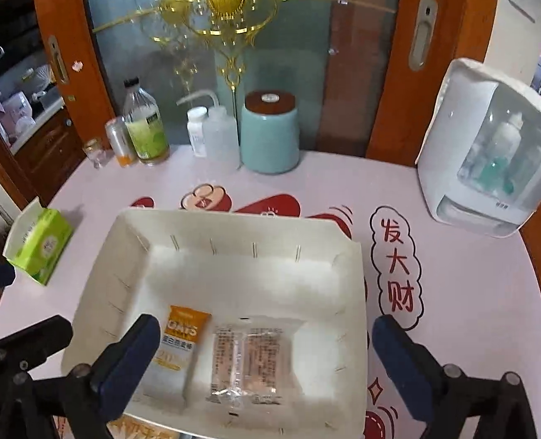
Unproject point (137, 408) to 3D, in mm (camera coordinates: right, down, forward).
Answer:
(-137, 190, 179)

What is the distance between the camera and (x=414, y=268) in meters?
0.344

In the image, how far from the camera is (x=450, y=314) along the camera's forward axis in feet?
0.960

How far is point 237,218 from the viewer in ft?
0.973

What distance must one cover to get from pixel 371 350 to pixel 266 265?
0.184m

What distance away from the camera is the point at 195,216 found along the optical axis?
0.302 meters

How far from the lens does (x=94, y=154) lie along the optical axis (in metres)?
0.484

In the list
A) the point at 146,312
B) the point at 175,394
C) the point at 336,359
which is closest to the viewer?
the point at 175,394

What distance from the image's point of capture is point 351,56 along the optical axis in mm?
389

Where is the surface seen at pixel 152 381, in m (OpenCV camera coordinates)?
(-0.138, 0.185, 0.228)

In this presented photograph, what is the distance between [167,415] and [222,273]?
20.1 centimetres

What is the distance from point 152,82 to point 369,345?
63.1cm

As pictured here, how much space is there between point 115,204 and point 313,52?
0.476m

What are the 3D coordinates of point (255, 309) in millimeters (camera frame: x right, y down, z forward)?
(-19, 115, 308)

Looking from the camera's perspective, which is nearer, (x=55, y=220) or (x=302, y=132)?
(x=55, y=220)

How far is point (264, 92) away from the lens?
40.9cm

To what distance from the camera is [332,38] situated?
0.368 metres

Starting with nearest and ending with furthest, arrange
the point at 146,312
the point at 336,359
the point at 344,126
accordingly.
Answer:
the point at 336,359
the point at 146,312
the point at 344,126

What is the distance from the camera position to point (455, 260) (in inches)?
13.81

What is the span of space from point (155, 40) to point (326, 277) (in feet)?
1.789

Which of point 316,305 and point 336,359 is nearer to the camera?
point 336,359

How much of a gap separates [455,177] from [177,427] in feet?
1.541

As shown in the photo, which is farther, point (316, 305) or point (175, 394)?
point (316, 305)
